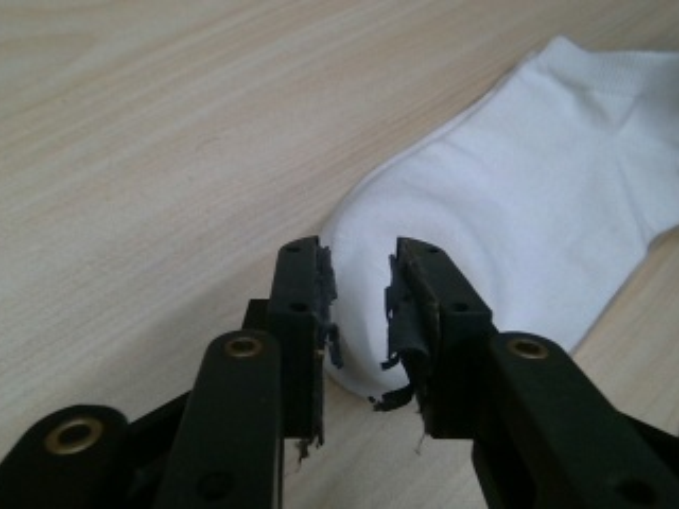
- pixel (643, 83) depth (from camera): 199 millimeters
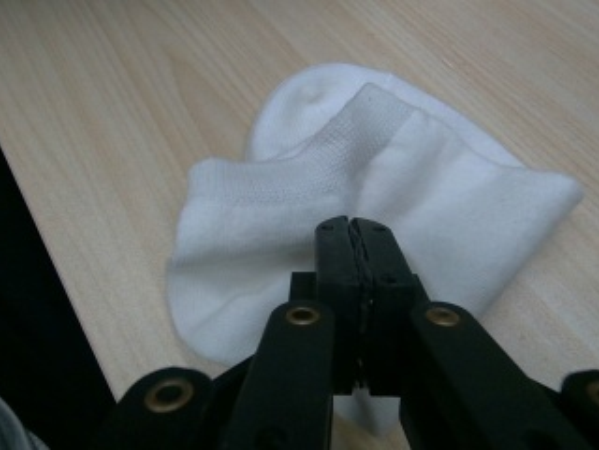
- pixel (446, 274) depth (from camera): 95 millimeters
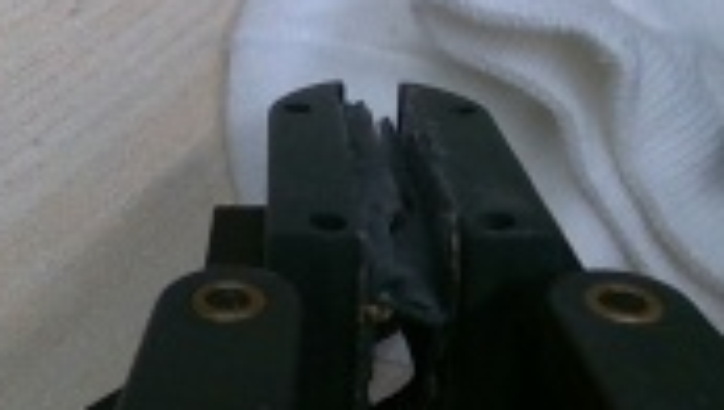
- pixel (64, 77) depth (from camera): 113 millimeters
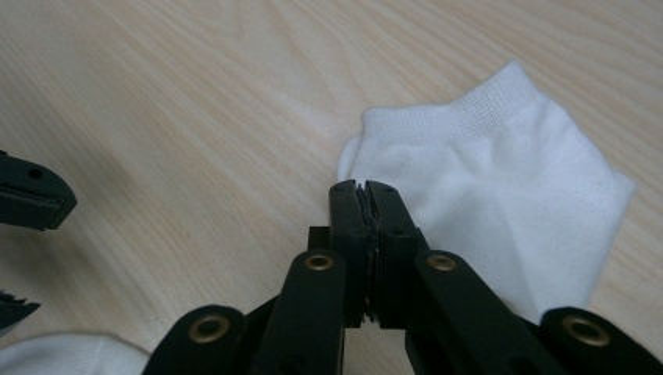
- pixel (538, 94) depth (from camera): 142 millimeters
